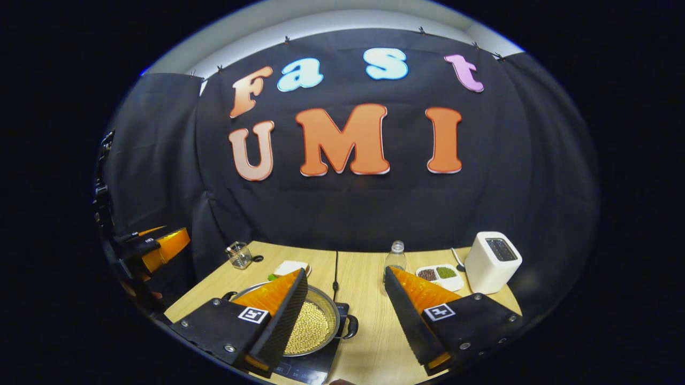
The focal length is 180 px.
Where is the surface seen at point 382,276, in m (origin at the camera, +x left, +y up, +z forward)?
(-0.125, -0.288, 0.477)

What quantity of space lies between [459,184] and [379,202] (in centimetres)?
35.6

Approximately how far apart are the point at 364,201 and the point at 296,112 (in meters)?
0.447

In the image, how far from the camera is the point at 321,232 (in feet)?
2.146

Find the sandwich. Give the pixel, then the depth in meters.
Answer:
(289, 267), 0.442 meters

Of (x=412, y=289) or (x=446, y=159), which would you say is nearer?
(x=412, y=289)

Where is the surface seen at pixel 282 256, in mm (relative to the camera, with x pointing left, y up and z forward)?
(219, -247, 554)

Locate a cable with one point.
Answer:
(336, 270)

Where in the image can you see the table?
(374,331)

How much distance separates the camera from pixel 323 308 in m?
0.270

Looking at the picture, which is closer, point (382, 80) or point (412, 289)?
point (412, 289)

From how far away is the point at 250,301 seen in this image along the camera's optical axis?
0.241ft

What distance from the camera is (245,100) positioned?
508mm

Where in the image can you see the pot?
[313,326]

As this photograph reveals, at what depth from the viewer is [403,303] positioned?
84 millimetres

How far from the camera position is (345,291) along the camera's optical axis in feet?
1.341

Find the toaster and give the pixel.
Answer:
[492, 262]

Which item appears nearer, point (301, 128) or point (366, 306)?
point (366, 306)

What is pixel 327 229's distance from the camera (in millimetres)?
649

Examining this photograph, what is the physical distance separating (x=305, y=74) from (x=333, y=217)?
25.36 inches

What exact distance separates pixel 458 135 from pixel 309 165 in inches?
23.13

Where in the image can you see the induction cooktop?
[316, 361]

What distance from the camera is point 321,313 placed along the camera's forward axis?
0.875 ft
